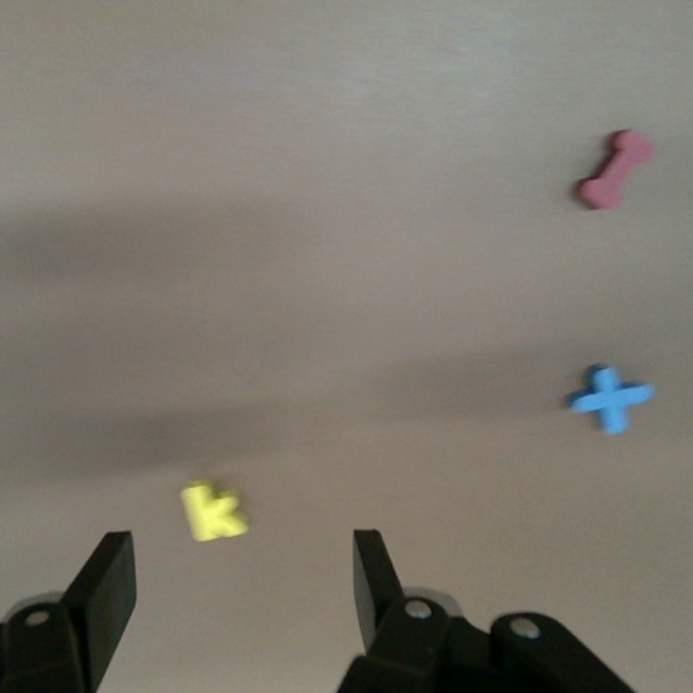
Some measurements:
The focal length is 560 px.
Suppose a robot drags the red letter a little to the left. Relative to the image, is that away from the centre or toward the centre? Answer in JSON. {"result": "toward the centre"}
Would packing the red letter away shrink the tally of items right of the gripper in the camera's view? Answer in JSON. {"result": "yes"}
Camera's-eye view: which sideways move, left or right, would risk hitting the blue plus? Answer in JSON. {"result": "right"}
